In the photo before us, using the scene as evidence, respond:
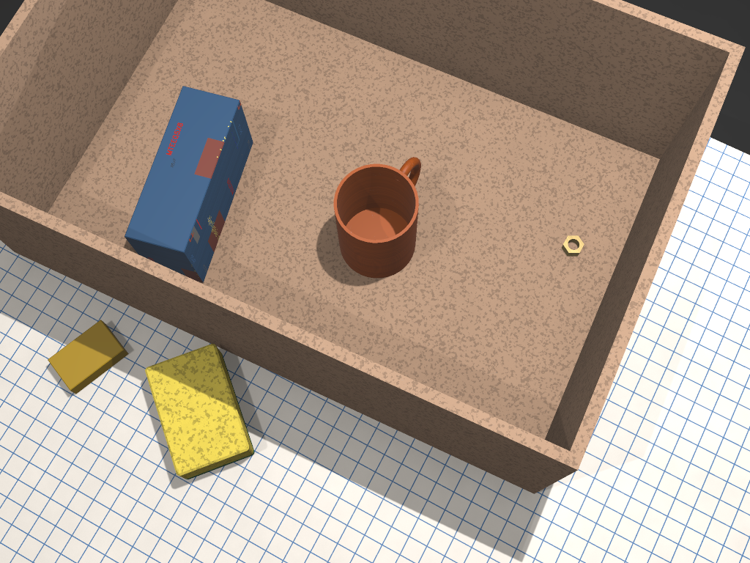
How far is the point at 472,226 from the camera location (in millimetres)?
988

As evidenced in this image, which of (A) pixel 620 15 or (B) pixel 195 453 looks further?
(B) pixel 195 453

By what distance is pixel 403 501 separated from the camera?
0.91 meters

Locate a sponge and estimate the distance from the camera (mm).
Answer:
(199, 412), 894 mm

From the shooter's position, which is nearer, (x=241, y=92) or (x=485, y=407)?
(x=485, y=407)

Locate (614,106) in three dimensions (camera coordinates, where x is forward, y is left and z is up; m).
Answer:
(0.955, -0.248, 0.181)

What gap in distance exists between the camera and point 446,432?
808mm

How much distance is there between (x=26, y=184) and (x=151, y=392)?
0.25 m

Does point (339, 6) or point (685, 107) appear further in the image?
point (339, 6)

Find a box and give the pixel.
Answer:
(88,357)

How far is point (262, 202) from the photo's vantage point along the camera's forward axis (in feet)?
3.28

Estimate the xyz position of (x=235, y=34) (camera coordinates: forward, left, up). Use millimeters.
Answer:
(1063, 161, 284)

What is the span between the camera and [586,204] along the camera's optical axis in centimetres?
99.4

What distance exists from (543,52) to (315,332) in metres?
0.37

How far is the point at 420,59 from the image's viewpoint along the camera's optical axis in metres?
1.04

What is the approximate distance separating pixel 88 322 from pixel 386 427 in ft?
1.08

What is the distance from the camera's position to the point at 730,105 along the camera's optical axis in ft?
5.76

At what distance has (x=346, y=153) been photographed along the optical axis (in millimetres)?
1016

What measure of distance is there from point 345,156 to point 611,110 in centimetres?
28.7
